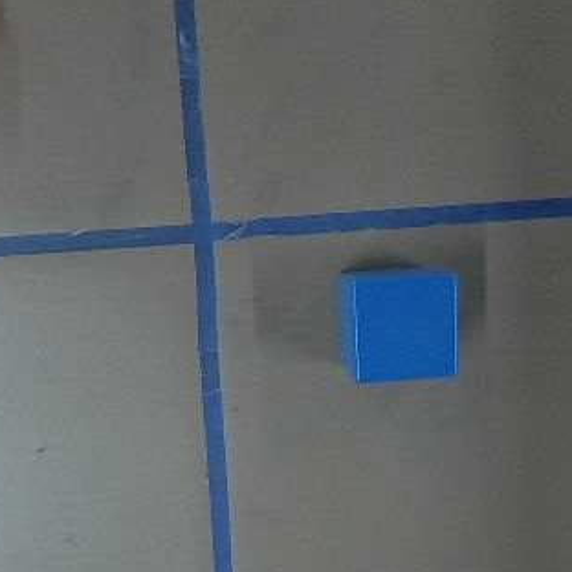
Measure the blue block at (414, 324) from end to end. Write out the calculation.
True span ≈ 5.6 cm
Edges: (339, 328), (456, 322)
Span in the image = √((456 − 339)² + (328 − 322)²) = 117 px
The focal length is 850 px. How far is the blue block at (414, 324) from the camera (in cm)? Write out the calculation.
Depth = focal length × true span / span in the image = 850 × 5.6 / 117 = 40.7 cm
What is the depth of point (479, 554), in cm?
47.0
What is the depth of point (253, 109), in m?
0.426
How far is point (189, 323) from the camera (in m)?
0.446
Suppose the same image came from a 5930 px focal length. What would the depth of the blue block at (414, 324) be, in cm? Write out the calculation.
Depth = focal length × true span / span in the image = 5930 × 5.6 / 117 = 283.8 cm
